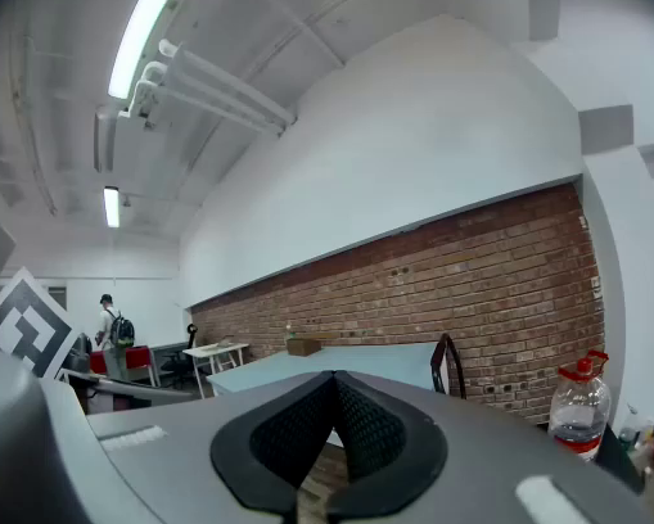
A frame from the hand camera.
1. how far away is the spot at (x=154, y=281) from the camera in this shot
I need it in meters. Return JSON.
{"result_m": 3.58}
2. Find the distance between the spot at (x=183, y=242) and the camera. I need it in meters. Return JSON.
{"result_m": 3.90}
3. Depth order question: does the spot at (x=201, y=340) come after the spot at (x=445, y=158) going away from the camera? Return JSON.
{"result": true}
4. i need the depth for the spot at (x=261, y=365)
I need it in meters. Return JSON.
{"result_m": 1.13}
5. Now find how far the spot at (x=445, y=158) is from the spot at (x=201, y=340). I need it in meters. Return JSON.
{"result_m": 4.46}
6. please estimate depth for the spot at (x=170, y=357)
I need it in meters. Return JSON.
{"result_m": 2.59}
